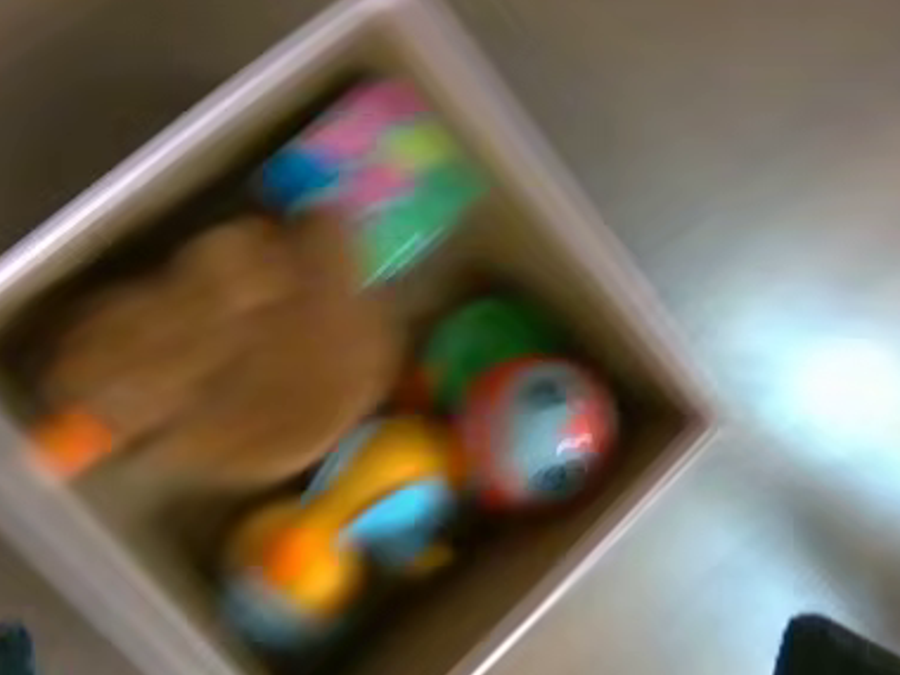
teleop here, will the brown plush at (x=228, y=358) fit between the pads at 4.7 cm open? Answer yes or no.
no
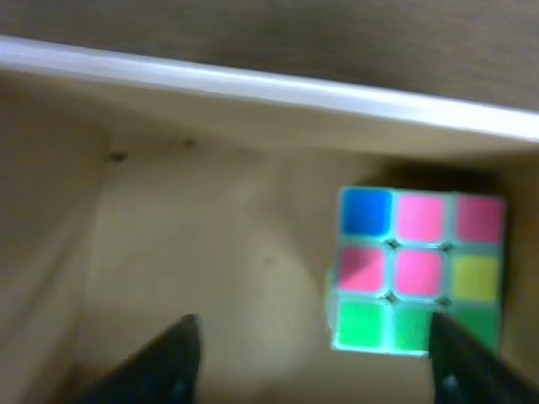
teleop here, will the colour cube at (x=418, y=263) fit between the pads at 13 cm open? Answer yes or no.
yes
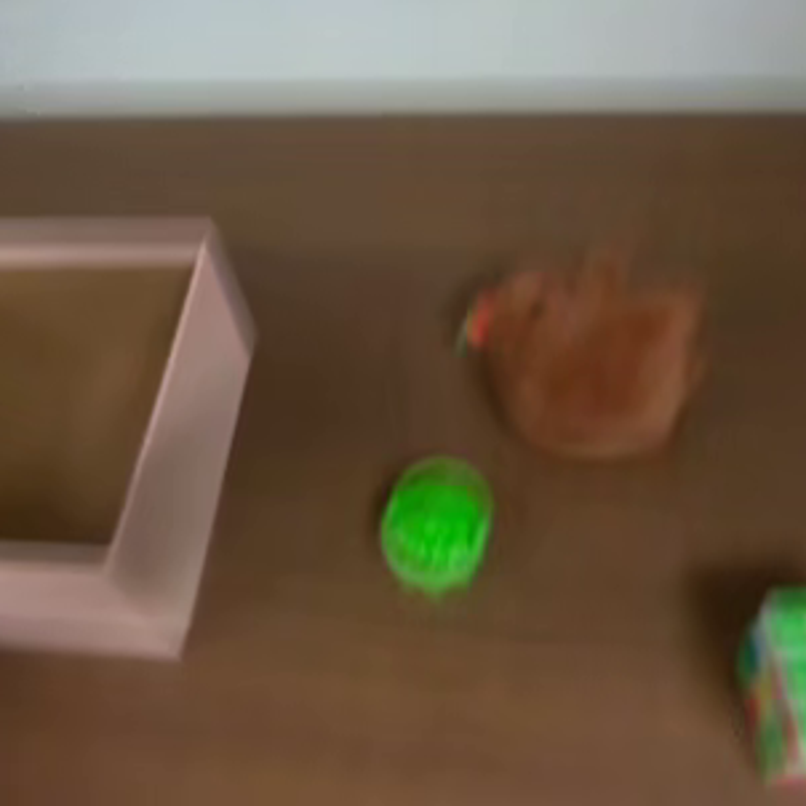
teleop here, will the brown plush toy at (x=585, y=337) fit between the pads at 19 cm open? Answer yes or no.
yes
